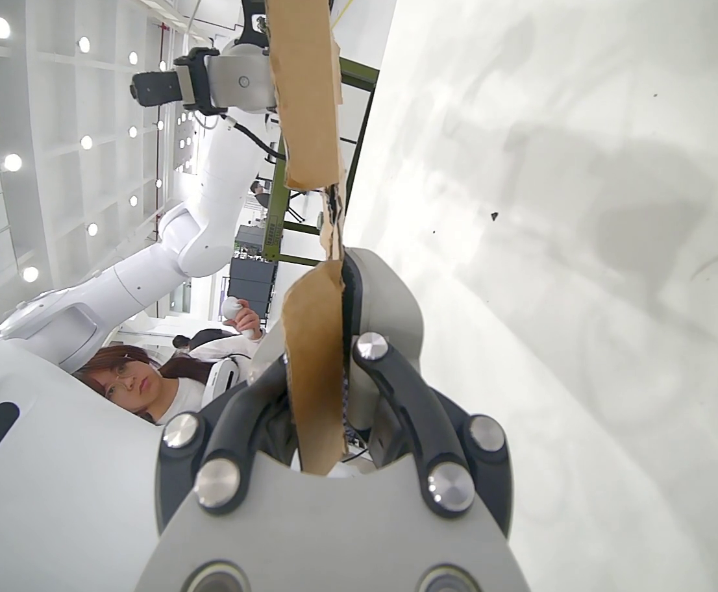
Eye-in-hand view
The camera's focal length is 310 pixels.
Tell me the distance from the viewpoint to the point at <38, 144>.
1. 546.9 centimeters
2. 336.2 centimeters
2
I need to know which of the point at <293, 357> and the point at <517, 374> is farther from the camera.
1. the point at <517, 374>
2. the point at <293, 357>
1
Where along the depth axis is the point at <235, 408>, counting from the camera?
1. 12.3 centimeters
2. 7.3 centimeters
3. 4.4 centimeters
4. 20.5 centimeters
2
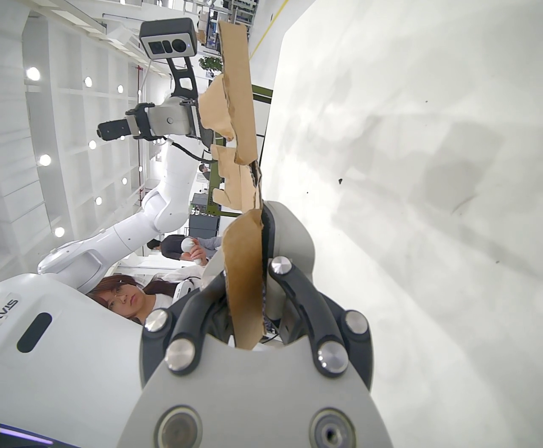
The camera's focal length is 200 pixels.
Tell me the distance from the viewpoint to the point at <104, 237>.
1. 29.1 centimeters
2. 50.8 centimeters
2
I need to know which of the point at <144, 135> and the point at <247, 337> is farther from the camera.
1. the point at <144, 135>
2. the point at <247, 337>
1
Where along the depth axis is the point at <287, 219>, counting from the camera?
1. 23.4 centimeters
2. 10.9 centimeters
2
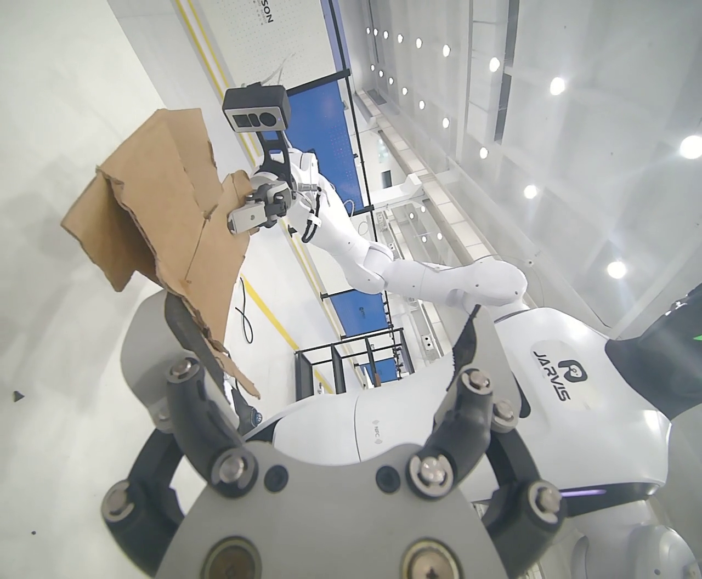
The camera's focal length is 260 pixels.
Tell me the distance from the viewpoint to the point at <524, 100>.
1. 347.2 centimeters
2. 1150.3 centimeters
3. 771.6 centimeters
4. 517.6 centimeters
1
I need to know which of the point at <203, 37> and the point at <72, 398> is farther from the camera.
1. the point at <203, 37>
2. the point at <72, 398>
1
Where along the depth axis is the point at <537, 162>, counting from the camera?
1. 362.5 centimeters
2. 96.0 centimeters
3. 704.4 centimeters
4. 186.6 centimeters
1
